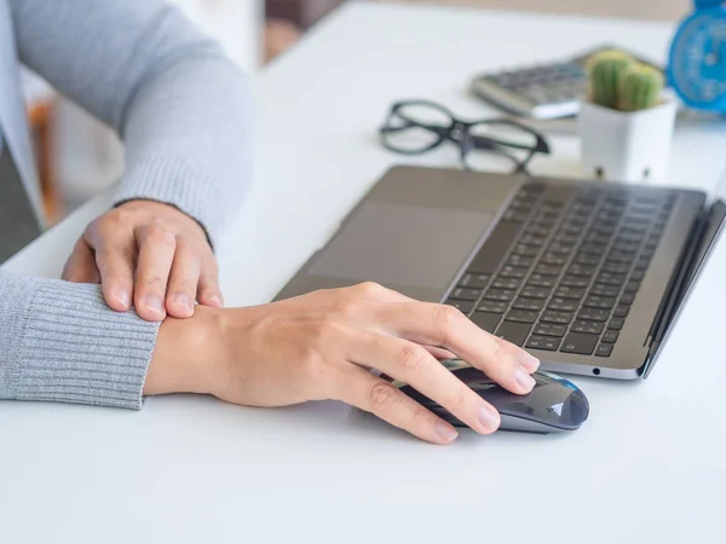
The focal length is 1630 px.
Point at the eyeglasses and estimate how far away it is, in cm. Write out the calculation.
Location: (468, 137)
Edges: (385, 122), (548, 152)
Apparent size = √((548 − 385)² + (152 − 122)²) = 166 px
Actual size ≈ 13.7 cm
Depth = focal length × actual size ÷ apparent size = 1630 × 13.7 ÷ 166 = 134.5 cm
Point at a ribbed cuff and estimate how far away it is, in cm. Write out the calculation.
Location: (79, 348)
Edges: (17, 328), (147, 370)
Apparent size = √((147 − 17)² + (370 − 328)²) = 137 px
Actual size ≈ 8.1 cm
Depth = focal length × actual size ÷ apparent size = 1630 × 8.1 ÷ 137 = 96.4 cm
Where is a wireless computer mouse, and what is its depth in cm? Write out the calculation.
Location: (518, 409)
Edges: (399, 385), (588, 411)
Apparent size = √((588 − 399)² + (411 − 385)²) = 191 px
Actual size ≈ 10.8 cm
Depth = focal length × actual size ÷ apparent size = 1630 × 10.8 ÷ 191 = 92.2 cm
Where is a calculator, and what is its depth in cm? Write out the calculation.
Location: (542, 87)
Edges: (479, 97), (661, 68)
Apparent size = √((661 − 479)² + (97 − 68)²) = 184 px
Actual size ≈ 16.1 cm
Depth = focal length × actual size ÷ apparent size = 1630 × 16.1 ÷ 184 = 142.6 cm
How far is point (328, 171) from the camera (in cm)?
128.9
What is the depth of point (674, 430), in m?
0.928
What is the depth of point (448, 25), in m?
1.682
